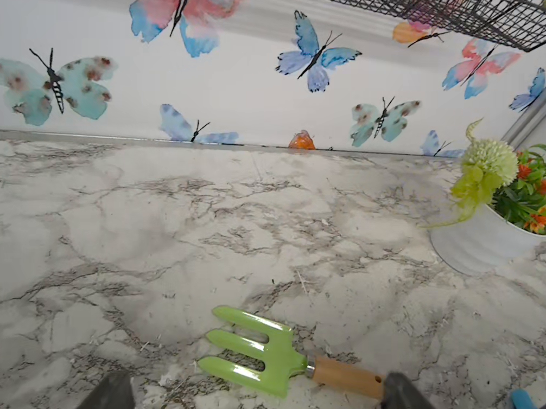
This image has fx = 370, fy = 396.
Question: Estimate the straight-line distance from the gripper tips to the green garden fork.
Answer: About 0.298 m.

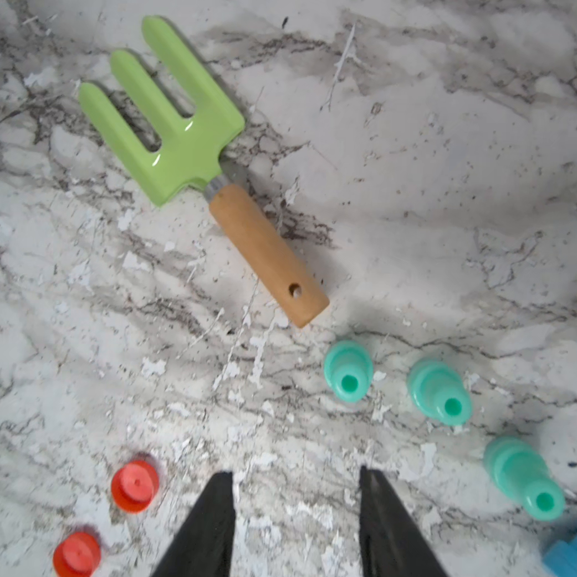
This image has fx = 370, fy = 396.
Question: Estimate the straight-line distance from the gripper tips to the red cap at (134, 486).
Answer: About 0.169 m.

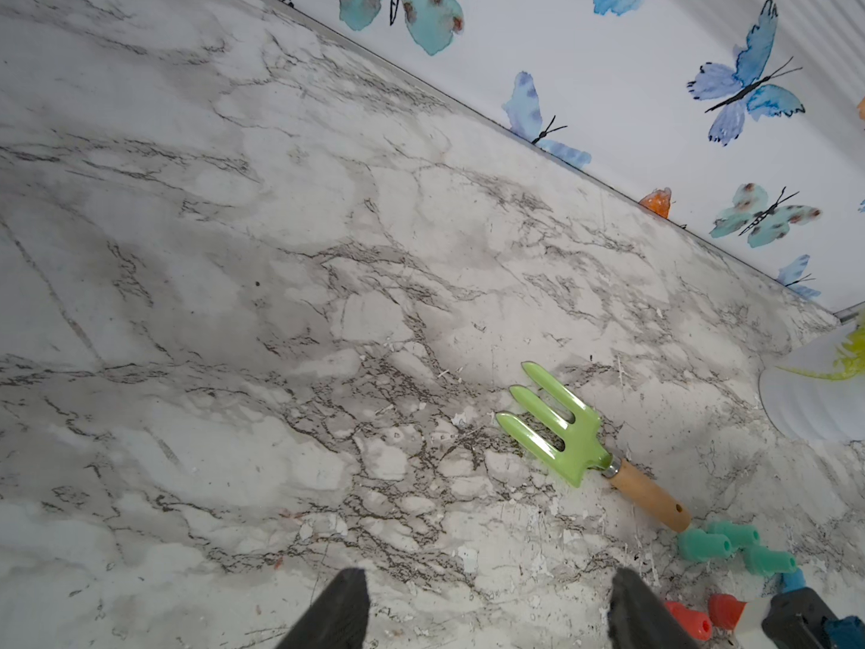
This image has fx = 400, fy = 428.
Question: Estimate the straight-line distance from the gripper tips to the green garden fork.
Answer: About 0.260 m.

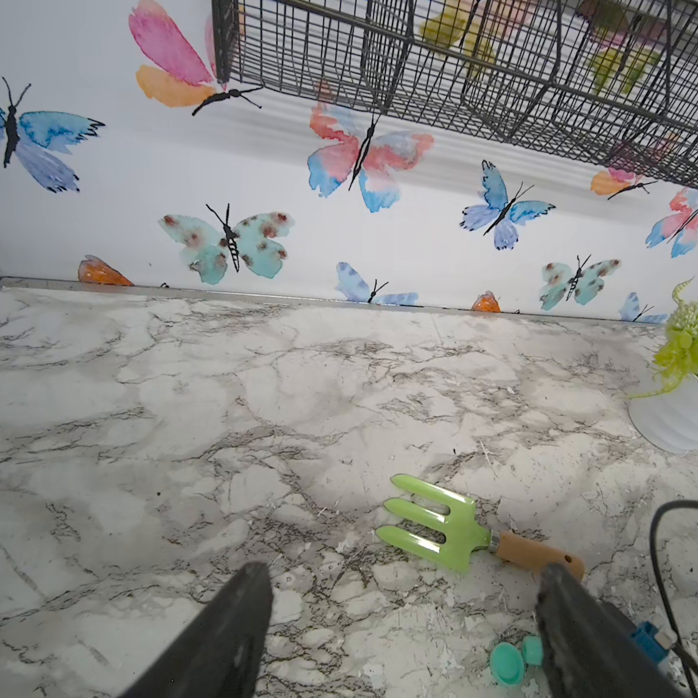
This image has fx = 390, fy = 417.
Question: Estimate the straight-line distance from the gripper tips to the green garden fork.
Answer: About 0.303 m.

